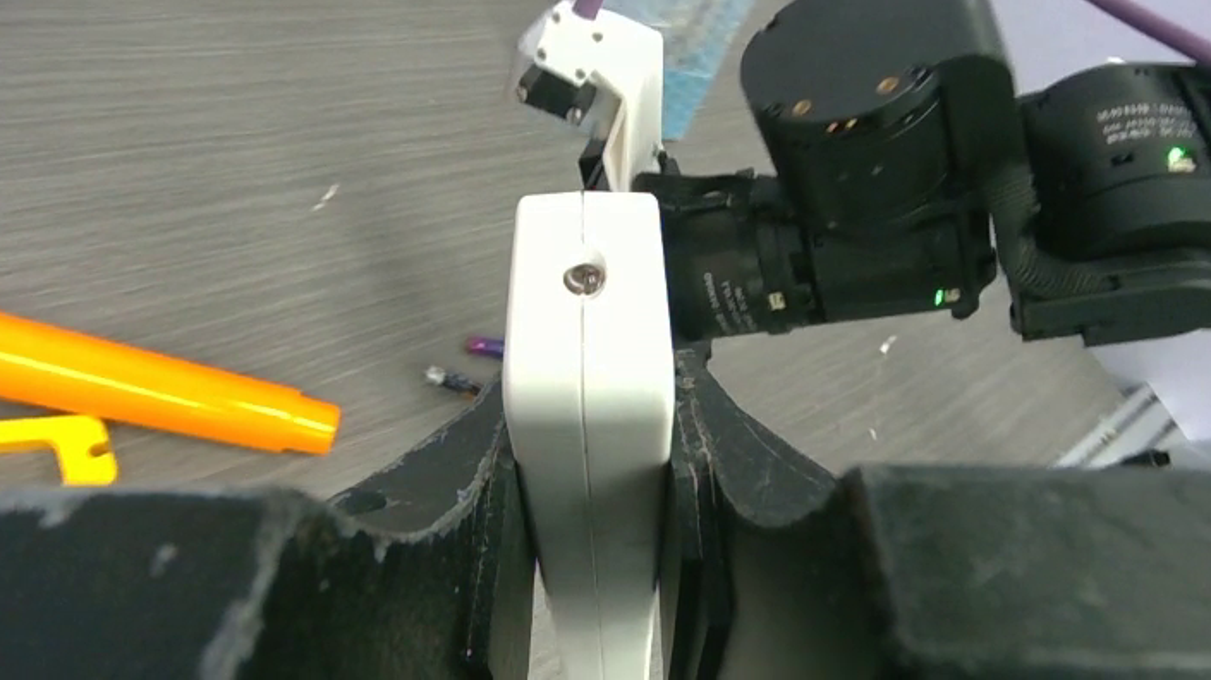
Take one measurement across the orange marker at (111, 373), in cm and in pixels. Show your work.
Real size ≈ 3.1 cm
Edge pixels: (100, 415), (119, 346)
Size in pixels = √((119 - 100)² + (415 - 346)²) = 72 px
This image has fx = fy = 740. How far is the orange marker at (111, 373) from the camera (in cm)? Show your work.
Distance from the camera = focal length · real size / size in pixels = 740 · 3.1 / 72 = 31.9 cm
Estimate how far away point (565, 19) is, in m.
0.246
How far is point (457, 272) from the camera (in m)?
0.466
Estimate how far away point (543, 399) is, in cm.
8.4
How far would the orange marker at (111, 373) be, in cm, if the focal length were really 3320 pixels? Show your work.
Distance from the camera = focal length · real size / size in pixels = 3320 · 3.1 / 72 = 142.9 cm
